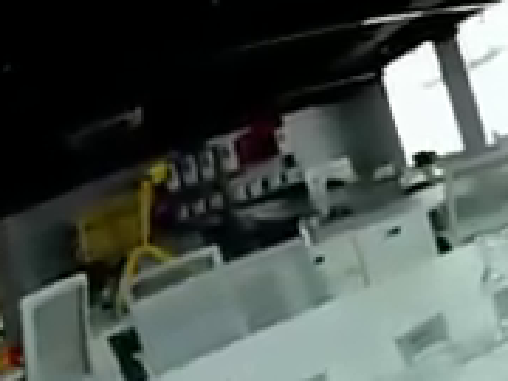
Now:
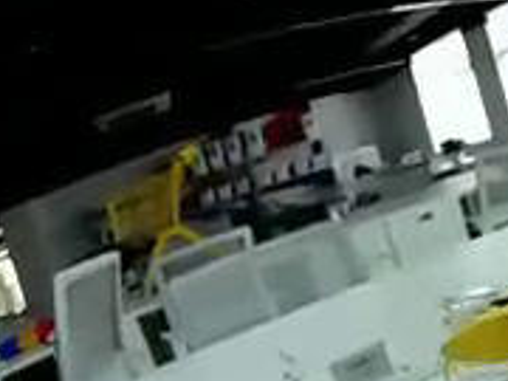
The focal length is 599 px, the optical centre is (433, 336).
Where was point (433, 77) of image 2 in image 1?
[404, 89]
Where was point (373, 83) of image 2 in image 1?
[345, 96]
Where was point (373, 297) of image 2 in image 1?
[331, 321]
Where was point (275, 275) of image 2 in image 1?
[243, 294]
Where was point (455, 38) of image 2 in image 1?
[427, 49]
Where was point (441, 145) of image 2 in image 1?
[414, 157]
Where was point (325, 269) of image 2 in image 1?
[291, 288]
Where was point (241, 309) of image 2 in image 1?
[207, 330]
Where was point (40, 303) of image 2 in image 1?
[13, 324]
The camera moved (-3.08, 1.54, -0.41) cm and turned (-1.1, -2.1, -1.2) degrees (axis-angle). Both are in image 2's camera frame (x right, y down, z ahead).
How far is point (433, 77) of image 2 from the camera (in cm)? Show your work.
In image 1: (404, 89)
Lens distortion: too large to triangulate
Depth ≈ 551.9 cm
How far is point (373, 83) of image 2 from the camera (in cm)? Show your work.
In image 1: (345, 96)
Lens distortion: too large to triangulate
Depth ≈ 555.3 cm
